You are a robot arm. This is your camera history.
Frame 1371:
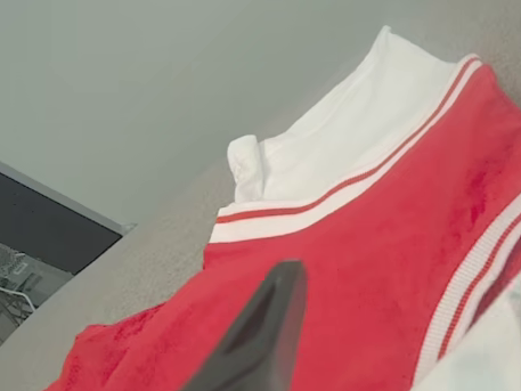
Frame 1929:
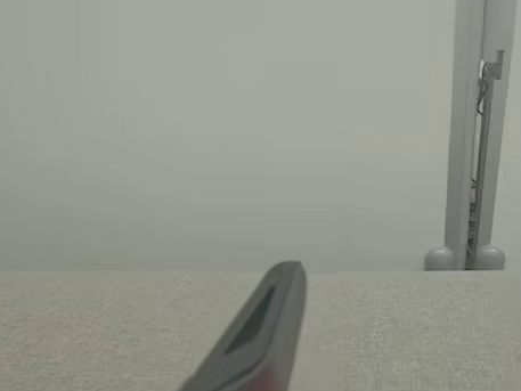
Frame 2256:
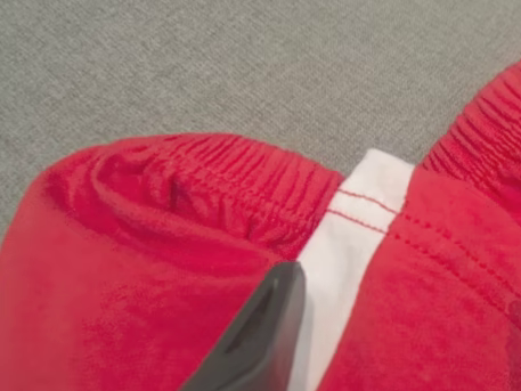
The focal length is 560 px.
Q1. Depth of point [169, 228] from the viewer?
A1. About 13.7 centimetres

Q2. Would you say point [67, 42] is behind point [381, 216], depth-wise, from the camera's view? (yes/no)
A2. Yes

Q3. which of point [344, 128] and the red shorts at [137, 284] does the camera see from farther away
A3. Point [344, 128]

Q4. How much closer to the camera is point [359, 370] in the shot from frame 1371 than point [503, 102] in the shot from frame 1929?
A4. 49.2 centimetres

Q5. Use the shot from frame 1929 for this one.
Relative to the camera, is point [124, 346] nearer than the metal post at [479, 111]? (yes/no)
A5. Yes

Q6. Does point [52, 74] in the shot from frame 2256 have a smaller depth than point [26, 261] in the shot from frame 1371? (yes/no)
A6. Yes

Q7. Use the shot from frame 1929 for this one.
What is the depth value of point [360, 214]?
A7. About 74.8 centimetres

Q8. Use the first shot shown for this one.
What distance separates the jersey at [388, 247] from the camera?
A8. About 18.0 centimetres

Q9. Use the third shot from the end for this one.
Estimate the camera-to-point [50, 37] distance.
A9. About 77.2 centimetres

